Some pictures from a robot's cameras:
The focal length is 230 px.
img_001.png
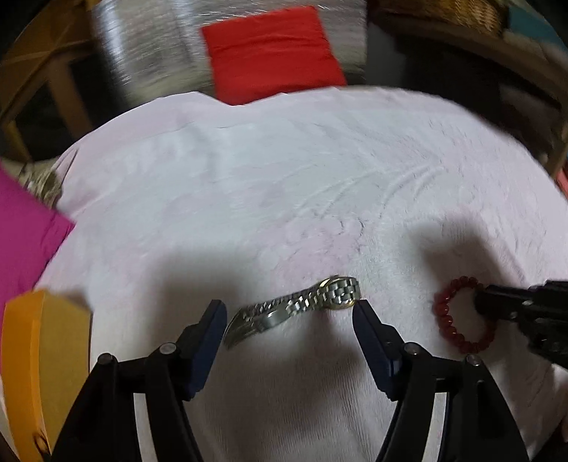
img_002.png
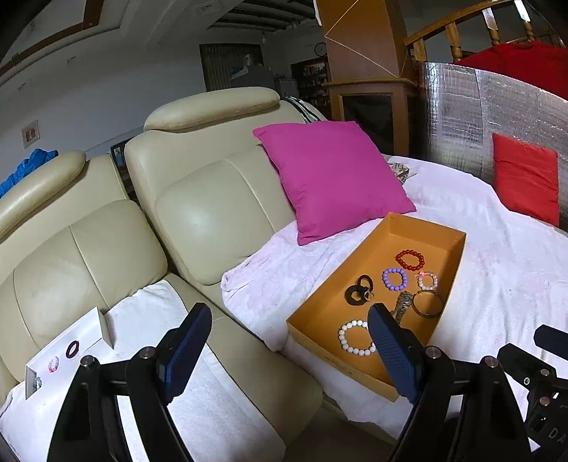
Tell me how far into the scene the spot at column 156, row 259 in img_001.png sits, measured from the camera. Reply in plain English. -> Roughly 19.7 cm from the viewpoint.
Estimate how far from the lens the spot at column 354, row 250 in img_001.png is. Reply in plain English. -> The camera is 17.1 cm from the spot at column 354, row 250 in img_001.png.
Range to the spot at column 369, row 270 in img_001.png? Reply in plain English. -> 16.0 cm.
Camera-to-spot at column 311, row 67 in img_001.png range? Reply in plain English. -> The depth is 55.6 cm.
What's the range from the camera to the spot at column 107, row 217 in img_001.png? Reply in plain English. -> That's 27.0 cm.
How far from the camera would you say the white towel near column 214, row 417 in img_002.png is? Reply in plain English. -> Maybe 22.5 cm.
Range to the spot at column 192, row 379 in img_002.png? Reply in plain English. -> The depth is 27.7 cm.
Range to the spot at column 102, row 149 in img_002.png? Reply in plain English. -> About 248.9 cm from the camera.
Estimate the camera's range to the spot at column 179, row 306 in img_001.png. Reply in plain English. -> Close to 16.3 cm.
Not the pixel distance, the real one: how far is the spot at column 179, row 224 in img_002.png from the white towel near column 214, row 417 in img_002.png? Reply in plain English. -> That's roughly 43.0 cm.
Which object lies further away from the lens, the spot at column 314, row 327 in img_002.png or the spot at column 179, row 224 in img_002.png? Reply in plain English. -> Looks like the spot at column 179, row 224 in img_002.png.
